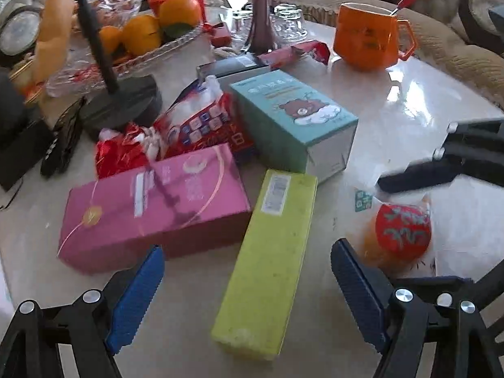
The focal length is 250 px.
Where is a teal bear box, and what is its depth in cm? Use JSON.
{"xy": [292, 118], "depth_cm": 14.1}
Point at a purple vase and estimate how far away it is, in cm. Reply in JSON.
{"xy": [259, 1], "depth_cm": 26.5}
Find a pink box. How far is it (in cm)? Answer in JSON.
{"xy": [158, 208], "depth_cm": 13.4}
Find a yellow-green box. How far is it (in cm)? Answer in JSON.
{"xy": [272, 265], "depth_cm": 10.7}
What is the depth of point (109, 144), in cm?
17.4
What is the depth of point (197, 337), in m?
0.112
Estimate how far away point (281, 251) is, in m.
0.111
